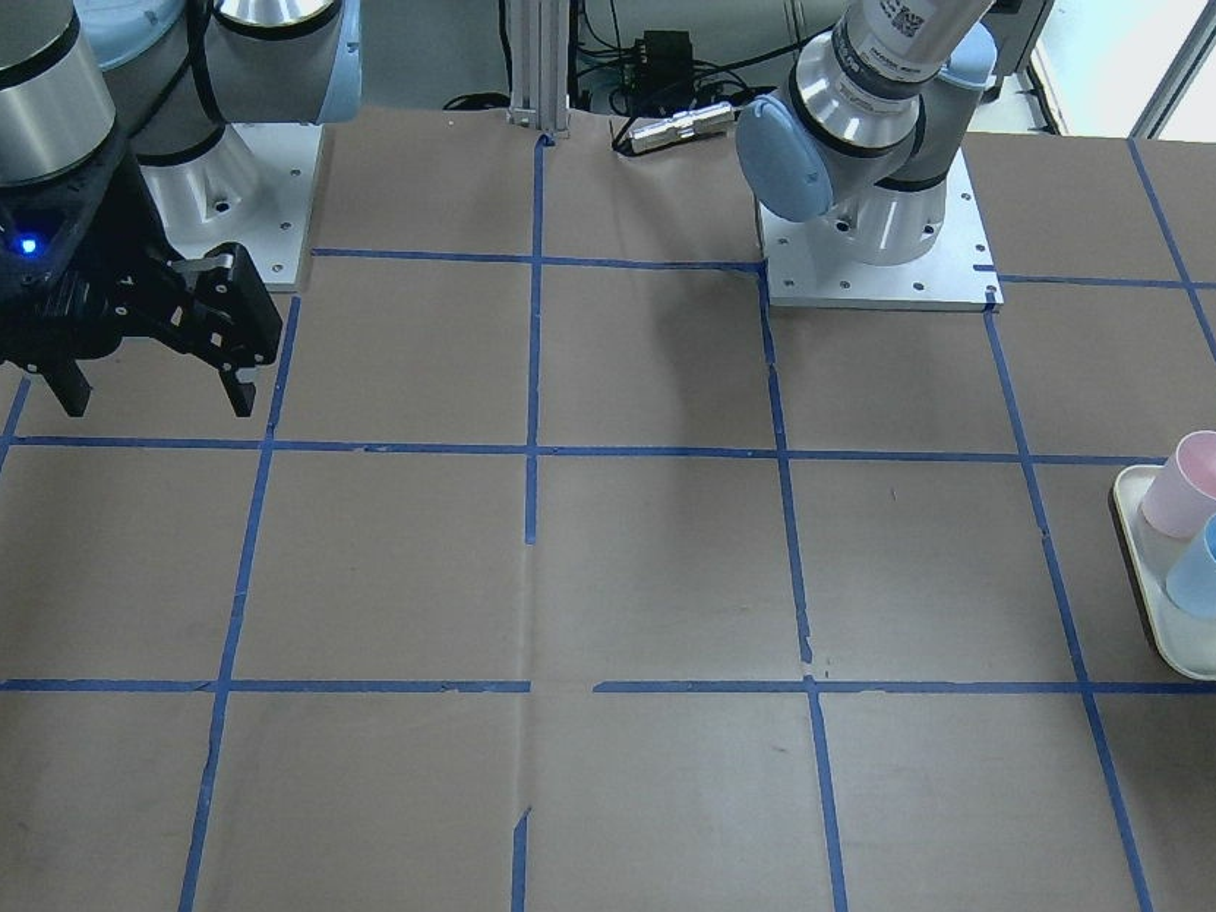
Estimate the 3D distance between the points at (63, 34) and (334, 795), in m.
0.572
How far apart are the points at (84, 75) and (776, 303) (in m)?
0.782
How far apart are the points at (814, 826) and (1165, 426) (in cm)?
56.1
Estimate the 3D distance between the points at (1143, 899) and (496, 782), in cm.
51.3
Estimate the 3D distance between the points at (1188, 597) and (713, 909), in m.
0.501
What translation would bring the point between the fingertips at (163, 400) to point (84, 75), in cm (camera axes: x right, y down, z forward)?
4.2, -10.6, -16.8
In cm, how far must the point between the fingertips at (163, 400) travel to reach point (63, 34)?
22.0
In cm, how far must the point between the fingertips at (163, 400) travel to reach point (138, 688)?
36.1
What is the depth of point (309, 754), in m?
0.822
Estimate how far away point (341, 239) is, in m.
1.095
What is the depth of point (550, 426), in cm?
98.5
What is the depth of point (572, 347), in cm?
103.5
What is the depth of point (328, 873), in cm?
77.2
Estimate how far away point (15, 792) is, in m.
0.793
